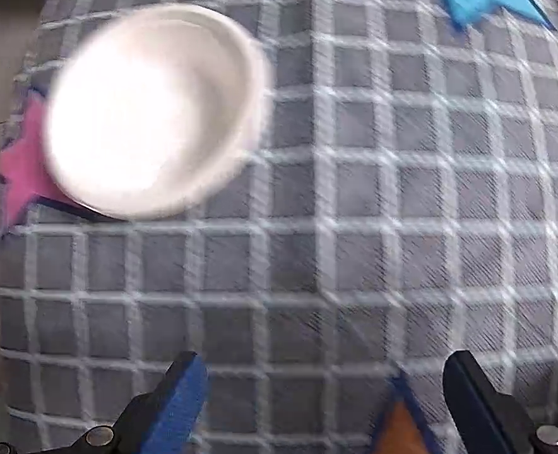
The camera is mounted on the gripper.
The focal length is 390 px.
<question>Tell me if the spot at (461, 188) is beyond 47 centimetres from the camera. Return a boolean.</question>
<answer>false</answer>
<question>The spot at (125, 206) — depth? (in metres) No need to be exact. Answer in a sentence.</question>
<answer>Looking through the camera, the spot at (125, 206) is about 0.23 metres away.</answer>
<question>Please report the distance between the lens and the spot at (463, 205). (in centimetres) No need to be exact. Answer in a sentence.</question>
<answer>The z-distance from the camera to the spot at (463, 205) is 24 centimetres.</answer>
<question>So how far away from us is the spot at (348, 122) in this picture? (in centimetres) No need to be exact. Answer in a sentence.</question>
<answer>The estimated depth of the spot at (348, 122) from the camera is 25 centimetres.</answer>
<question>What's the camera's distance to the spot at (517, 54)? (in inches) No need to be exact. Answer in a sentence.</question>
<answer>From the lens, the spot at (517, 54) is about 10 inches away.</answer>
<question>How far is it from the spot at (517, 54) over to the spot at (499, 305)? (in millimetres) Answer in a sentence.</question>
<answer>Going straight from the spot at (517, 54) to the spot at (499, 305) covers 208 millimetres.</answer>
